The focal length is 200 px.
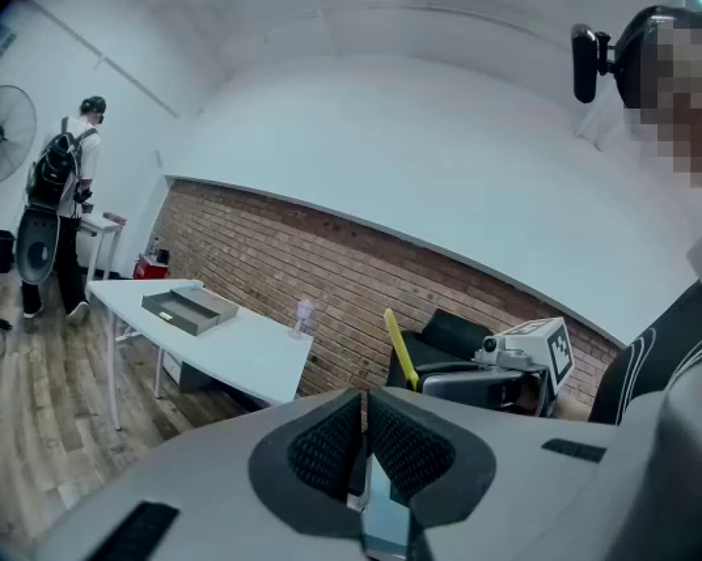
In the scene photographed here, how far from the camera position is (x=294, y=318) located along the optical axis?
3.751 feet

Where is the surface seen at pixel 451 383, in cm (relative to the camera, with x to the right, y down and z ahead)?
(8.3, 8.6, 14.1)

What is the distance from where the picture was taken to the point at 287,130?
1.242 metres

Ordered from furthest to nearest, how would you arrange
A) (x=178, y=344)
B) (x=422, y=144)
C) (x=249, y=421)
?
(x=422, y=144) → (x=178, y=344) → (x=249, y=421)

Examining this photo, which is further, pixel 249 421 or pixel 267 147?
pixel 267 147

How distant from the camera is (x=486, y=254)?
82.8 cm

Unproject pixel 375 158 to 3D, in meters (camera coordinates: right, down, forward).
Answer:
(0.133, -0.700, 1.039)

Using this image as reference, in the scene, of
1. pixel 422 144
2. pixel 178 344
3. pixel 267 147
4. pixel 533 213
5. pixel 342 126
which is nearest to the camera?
pixel 178 344

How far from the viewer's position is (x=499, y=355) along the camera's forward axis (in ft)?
0.602

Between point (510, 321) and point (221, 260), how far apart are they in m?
1.929

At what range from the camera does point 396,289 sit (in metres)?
1.030

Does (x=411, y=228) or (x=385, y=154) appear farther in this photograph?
(x=385, y=154)

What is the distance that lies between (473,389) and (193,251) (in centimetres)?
206.2

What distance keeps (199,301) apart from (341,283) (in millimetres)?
696

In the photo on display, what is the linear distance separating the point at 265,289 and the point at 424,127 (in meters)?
1.422

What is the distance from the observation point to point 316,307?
1.121 metres

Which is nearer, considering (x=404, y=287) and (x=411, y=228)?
(x=411, y=228)

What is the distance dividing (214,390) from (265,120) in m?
2.138

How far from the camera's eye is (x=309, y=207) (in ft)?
3.790

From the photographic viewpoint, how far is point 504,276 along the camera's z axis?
805mm

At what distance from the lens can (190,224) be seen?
1583mm

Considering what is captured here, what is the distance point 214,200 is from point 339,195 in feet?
4.178

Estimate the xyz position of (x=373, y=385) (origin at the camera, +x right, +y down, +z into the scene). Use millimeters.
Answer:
(120, 561, 970)
